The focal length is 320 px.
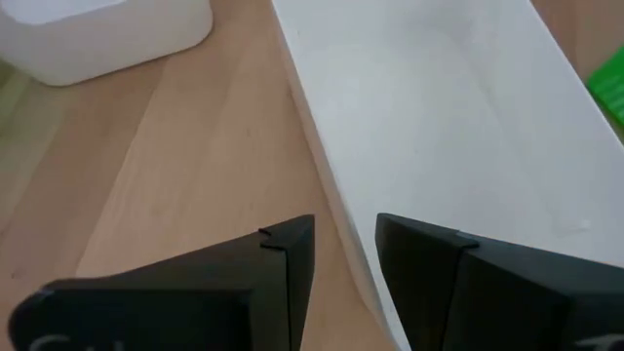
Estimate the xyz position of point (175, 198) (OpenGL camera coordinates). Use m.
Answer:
(-0.086, -0.013, -0.196)

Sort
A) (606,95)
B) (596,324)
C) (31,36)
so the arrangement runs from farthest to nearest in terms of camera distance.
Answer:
(606,95)
(31,36)
(596,324)

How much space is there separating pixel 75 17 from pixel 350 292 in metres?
0.223

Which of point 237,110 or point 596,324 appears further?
point 237,110

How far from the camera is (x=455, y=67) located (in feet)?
0.755

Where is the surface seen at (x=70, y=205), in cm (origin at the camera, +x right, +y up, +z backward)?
(-15.0, -1.7, -19.2)

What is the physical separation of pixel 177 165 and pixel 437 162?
0.169 m

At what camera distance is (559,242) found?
190mm

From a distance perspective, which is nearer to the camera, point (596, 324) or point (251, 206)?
point (596, 324)

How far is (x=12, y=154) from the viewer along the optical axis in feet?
0.654

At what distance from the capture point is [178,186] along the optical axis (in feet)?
0.652

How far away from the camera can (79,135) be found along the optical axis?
206 millimetres

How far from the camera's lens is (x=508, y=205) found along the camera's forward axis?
0.650ft

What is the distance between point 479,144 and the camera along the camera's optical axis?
0.212 meters

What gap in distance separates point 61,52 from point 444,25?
261 mm

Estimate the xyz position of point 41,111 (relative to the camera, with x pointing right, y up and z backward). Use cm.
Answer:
(-18.4, 4.4, -21.0)

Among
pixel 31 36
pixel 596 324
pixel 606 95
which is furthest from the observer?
pixel 606 95

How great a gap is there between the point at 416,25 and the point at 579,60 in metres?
0.134

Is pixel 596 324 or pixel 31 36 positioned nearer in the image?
pixel 596 324

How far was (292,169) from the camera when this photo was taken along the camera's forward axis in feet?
0.676

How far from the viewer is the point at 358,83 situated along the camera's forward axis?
0.223m

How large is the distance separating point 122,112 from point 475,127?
24.1 cm

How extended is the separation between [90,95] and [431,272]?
0.246m
